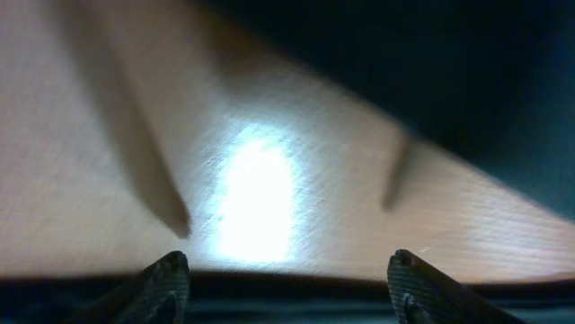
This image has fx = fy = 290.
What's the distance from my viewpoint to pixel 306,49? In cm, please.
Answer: about 7.0 cm
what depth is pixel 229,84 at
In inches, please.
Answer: about 2.9 in
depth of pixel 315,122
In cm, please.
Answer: about 8.2 cm
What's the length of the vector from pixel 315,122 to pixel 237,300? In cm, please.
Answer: about 9.1 cm
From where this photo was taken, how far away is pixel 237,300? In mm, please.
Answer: about 129 mm
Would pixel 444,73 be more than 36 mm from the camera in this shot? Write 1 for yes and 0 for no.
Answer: 1
